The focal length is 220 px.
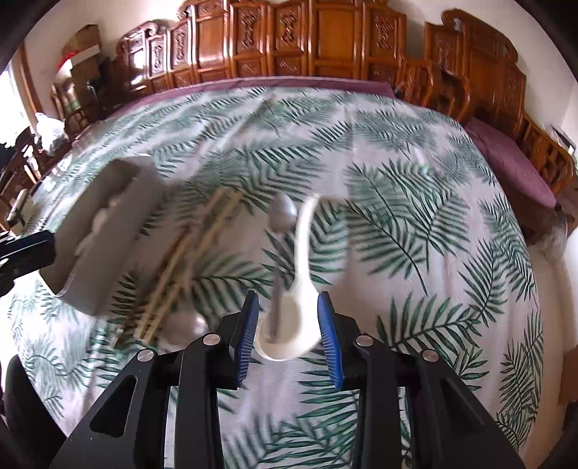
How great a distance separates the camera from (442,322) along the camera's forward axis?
155 millimetres

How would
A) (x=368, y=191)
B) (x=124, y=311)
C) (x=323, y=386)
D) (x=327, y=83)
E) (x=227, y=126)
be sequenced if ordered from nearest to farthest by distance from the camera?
(x=323, y=386) < (x=124, y=311) < (x=368, y=191) < (x=227, y=126) < (x=327, y=83)

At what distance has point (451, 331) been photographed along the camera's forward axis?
0.148 meters

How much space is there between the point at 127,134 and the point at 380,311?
26.66 inches

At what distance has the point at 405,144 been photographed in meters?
0.308

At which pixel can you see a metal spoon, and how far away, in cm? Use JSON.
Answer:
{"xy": [284, 217], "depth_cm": 22.8}

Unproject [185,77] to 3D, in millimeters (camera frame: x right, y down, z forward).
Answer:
(-653, -1068, 1018)

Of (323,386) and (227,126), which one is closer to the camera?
(323,386)

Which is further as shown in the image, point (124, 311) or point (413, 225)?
point (413, 225)

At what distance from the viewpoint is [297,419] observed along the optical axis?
0.125 m

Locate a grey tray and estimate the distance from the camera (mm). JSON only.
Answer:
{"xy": [108, 224], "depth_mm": 178}

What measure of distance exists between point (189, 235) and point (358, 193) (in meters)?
0.193

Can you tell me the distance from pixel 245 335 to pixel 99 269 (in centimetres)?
19.9

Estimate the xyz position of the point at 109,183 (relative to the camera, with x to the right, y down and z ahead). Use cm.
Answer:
(-27.8, -9.4, 25.6)

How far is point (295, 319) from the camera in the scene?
0.170 meters

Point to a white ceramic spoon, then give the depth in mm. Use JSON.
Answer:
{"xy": [303, 253], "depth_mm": 200}

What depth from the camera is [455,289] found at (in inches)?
6.69

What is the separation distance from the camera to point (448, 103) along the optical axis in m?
0.506

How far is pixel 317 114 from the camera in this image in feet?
1.205

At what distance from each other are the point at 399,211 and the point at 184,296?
23.9 cm
